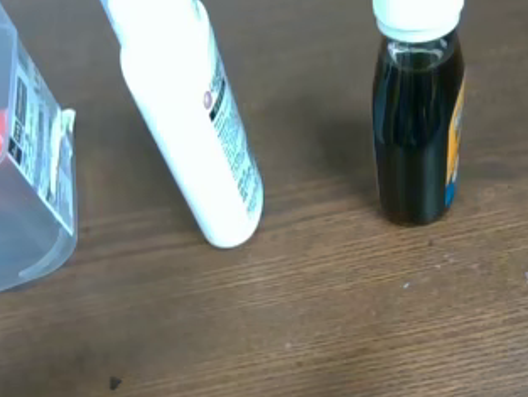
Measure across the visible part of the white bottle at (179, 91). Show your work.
Real size: about 3.3 cm
Opposite edges: (138, 105), (225, 77)
Size in the image = sqrt((225 - 138)^2 + (105 - 77)^2) = 91 px
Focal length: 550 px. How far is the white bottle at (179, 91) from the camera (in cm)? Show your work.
Distance = focal length * real size / size in the image = 550 * 3.3 / 91 = 19.9 cm
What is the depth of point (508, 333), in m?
0.215
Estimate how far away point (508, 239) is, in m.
0.241
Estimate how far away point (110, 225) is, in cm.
27.4
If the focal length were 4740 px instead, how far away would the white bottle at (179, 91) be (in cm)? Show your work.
Distance = focal length * real size / size in the image = 4740 * 3.3 / 91 = 171.9 cm
